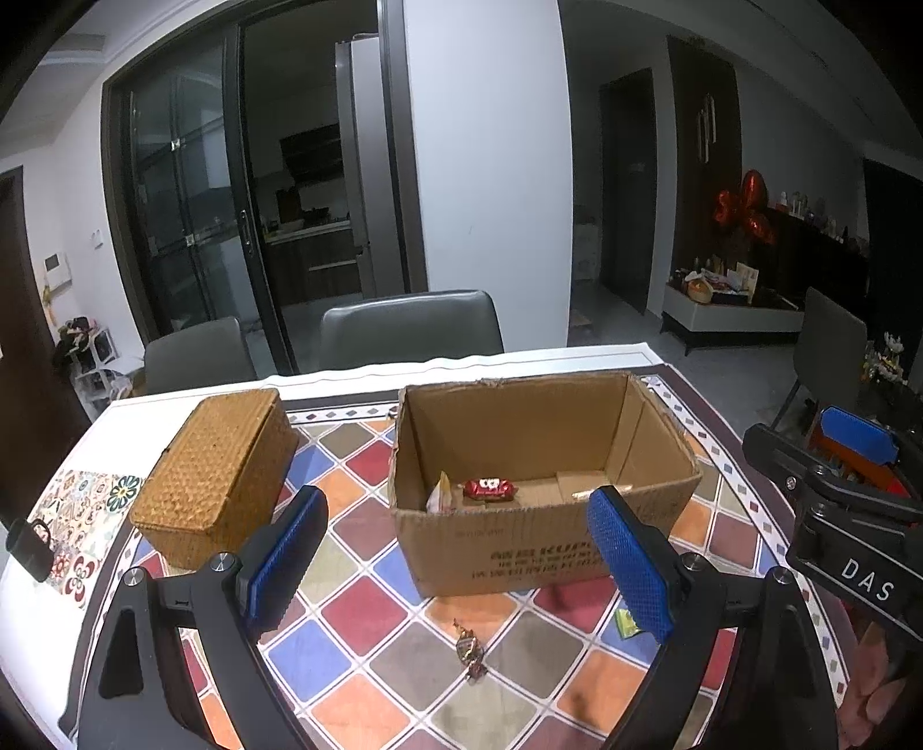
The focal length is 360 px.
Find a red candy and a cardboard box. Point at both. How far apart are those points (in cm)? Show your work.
Red candy: at (488, 490), depth: about 36.6 cm
Cardboard box: at (562, 436), depth: about 37.1 cm
Gap in the image plane: about 9.8 cm
Depth gap = 37.1 - 36.6 = 0.5 cm
Total distance = sqrt(gap in the image plane^2 + depth gap^2) = sqrt(9.8^2 + 0.5^2) = 9.8 cm
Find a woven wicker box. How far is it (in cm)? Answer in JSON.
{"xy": [213, 488], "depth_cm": 30.7}
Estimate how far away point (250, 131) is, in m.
2.300
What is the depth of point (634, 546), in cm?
7.8
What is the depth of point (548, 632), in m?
0.261
